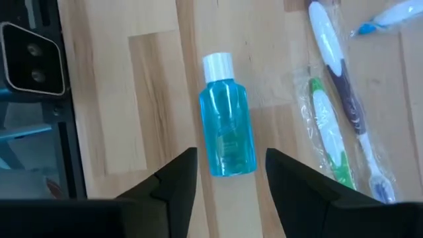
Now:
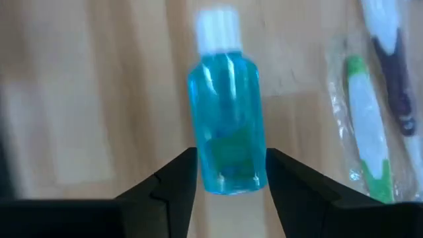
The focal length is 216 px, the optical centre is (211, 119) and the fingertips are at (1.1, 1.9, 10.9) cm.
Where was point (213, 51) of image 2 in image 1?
[214, 79]
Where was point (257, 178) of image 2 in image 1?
[248, 164]
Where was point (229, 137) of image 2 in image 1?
[227, 136]
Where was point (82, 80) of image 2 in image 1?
[126, 100]
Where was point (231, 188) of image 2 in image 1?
[230, 172]
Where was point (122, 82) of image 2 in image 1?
[153, 101]
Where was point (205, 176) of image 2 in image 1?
[211, 163]
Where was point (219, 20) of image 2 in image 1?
[218, 60]
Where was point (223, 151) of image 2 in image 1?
[223, 146]
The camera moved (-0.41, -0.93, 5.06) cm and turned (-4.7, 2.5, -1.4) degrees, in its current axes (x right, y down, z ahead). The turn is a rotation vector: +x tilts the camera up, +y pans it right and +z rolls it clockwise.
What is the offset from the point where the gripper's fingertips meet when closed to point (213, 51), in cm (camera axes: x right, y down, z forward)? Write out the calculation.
Same point in image 1: (214, 79)
Lens distortion: small
Corrected for the turn = (214, 79) rotated by (4.7, -2.5, 1.4) degrees = (206, 60)
Parallax in y = 60 - 51 = 9 px, too small to triangulate
Depth by eye ~ 9.8 cm
Right of the camera = (x - centre x) * depth / focal length = (213 - 211) * 9.8 / 216 = 0.1 cm
Down from the camera = (y - centre y) * depth / focal length = (51 - 119) * 9.8 / 216 = -3.1 cm
From the fingertips = (right, down, depth) - fingertips = (0.1, -3.1, 9.8) - (1.1, 1.9, 10.9) = (-1.0, -5.0, -1.1) cm
Between the fingers? no
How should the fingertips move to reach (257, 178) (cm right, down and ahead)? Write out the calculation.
Same point in image 1: (248, 164)
Lens distortion: small
Corrected for the turn = (248, 164) rotated by (4.7, -2.5, 1.4) degrees = (237, 146)
Parallax in y = 146 - 178 = -32 px
Pixels from centre = 146 - 119 = 27 px
Depth = (focal length * move down - pixels from centre * move ahead) / parallax = (216 * (-0.93) - 27 * 5.06) / (-32) = (-200.88 - 136.62) / (-32) = -337.5 / (-32) = 10.5 cm
Right of the camera = (x - centre x) * depth / focal length = (257 - 211) * 10.5 / 216 = 2.2 cm
Down from the camera = (y - centre y) * depth / focal length = (178 - 119) * 10.5 / 216 = 2.9 cm
From the fingertips = (right, down, depth) - fingertips = (2.2, 2.9, 10.5) - (1.1, 1.9, 10.9) = (1.1, 1.0, -0.4) cm
Between the fingers? yes
